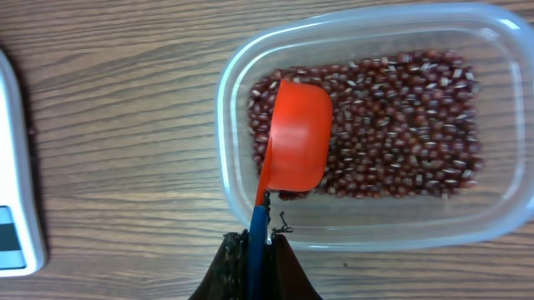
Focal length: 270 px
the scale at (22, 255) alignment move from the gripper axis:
Left: 199 mm and down: 100 mm.
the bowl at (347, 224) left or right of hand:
Right.
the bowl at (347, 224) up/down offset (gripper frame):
Down: 68 mm.
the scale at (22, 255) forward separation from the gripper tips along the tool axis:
91 mm.
